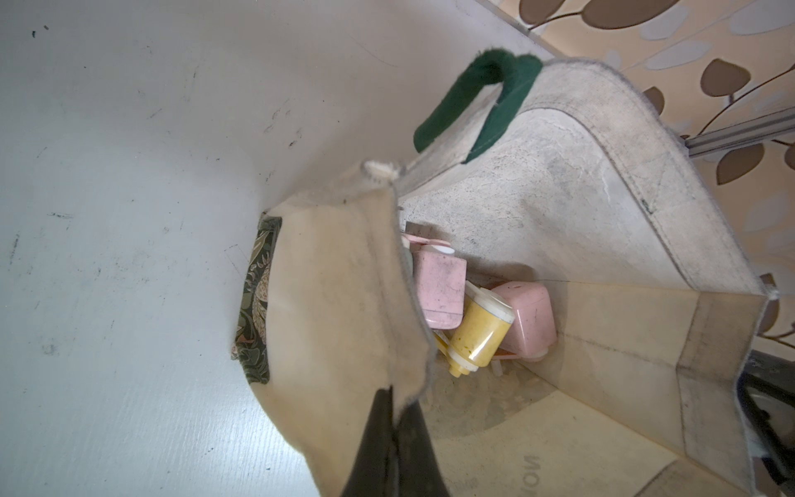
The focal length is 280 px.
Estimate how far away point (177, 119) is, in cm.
24.5
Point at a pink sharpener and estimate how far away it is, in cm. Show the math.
Pixel: (439, 292)
Opposite edges: (435, 329), (440, 253)
Span in pixels = sqrt((440 - 435)^2 + (329 - 253)^2) = 76 px
Real span ≈ 6.4 cm
Depth = focal length * real span / span in pixels = 280 * 6.4 / 76 = 23.6 cm
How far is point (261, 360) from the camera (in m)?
0.243
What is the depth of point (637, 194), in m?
0.195
